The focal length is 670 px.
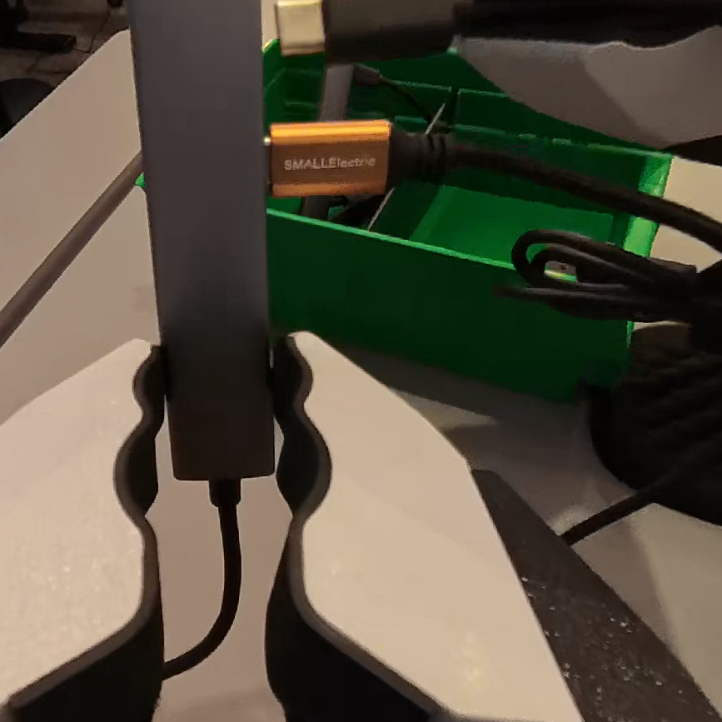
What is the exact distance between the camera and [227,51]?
0.351ft

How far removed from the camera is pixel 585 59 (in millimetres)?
124

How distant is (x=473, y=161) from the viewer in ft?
0.418

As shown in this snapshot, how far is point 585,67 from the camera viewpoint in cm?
12.6

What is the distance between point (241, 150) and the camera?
0.370 ft

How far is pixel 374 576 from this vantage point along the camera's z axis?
78 millimetres
